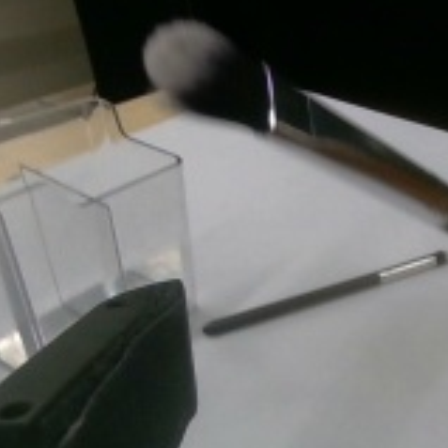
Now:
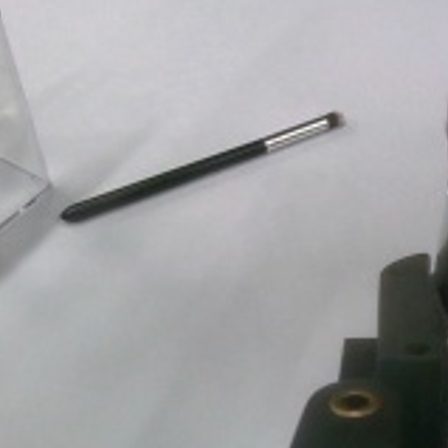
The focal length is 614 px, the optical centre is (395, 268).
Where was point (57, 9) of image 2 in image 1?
[216, 179]
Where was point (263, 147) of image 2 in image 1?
[378, 279]
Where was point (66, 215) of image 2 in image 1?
[207, 329]
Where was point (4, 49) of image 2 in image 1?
[180, 190]
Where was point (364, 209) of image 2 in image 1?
out of view
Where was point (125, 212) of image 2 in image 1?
[256, 329]
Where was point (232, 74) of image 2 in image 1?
[353, 223]
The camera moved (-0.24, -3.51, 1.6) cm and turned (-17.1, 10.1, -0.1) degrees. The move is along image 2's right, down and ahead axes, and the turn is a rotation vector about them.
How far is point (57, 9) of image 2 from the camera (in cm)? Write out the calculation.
Match in image 1: (216, 179)
Lens distortion: small
With the camera's turn undone = (216, 179) rotated by (17.1, -10.1, 0.1) degrees = (65, -39)
Disparity in y = -39 - 9 = -48 px
Pixels from centre = -39 - 268 = -307 px
Depth = (focal length * move down - pixels from centre * move ahead) / disparity = (614 * (-3.51) - (-307) * 1.6) / (-48) = (-2155.14 - (-491.2)) / (-48) = -1663.94 / (-48) = 34.7 cm
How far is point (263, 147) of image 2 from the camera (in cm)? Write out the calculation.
Match in image 1: (378, 279)
Lens distortion: small
With the camera's turn undone = (378, 279) rotated by (17.1, -10.1, 0.1) degrees = (264, 89)
Disparity in y = 89 - 147 = -58 px
Pixels from centre = 89 - 268 = -179 px
Depth = (focal length * move down - pixels from centre * move ahead) / disparity = (614 * (-3.51) - (-179) * 1.6) / (-58) = (-2155.14 - (-286.4)) / (-58) = -1868.74 / (-58) = 32.2 cm
